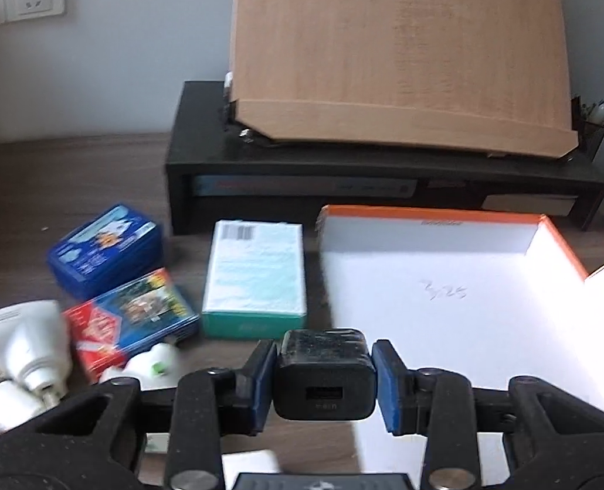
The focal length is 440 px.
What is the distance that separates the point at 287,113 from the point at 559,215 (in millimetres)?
355

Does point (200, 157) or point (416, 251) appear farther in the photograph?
point (416, 251)

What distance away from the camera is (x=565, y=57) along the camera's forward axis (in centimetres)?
41.6

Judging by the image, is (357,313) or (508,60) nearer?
(357,313)

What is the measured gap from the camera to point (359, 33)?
1.223ft

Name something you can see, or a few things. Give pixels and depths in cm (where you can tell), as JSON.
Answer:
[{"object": "red-and-blue pack", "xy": [133, 320], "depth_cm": 28.4}, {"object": "blue card pack", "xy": [107, 250], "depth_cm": 31.4}, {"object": "black USB charger", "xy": [325, 379], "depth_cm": 13.3}, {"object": "teal box", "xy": [256, 285], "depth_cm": 30.7}, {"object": "wooden board", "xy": [397, 21], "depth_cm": 37.7}, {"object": "black monitor stand", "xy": [385, 180]}]

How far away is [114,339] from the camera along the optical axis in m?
0.270

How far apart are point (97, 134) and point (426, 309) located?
451mm

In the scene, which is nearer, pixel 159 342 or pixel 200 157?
pixel 159 342

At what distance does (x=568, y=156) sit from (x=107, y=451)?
0.503 meters

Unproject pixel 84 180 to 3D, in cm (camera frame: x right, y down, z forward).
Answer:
(-23.9, -7.1, 43.5)

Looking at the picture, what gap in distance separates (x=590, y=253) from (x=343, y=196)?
30.0 centimetres

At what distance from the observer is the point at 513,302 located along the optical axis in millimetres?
354

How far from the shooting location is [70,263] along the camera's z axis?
0.298 m

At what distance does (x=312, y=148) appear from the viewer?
371mm

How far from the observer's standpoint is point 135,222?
1.115ft

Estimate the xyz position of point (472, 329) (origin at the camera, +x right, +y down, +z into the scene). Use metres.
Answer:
(0.136, 0.068, 0.328)

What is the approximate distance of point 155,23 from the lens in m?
0.443
